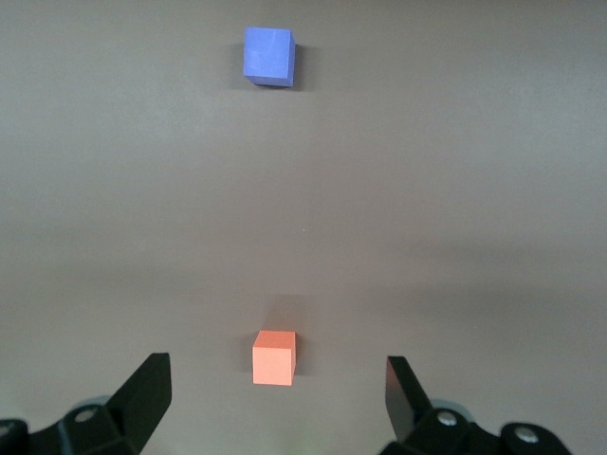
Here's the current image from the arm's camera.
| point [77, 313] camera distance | 63.9 cm |
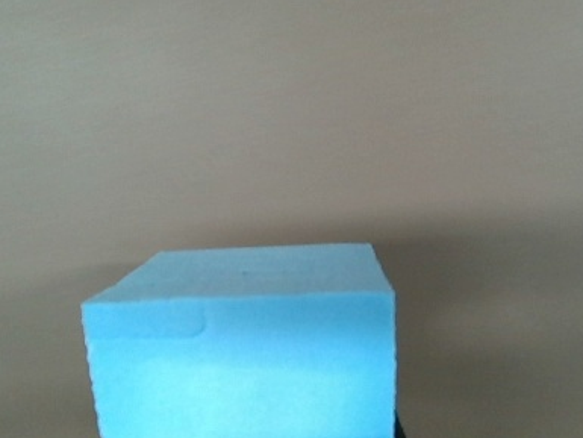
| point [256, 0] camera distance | 21.1 cm |
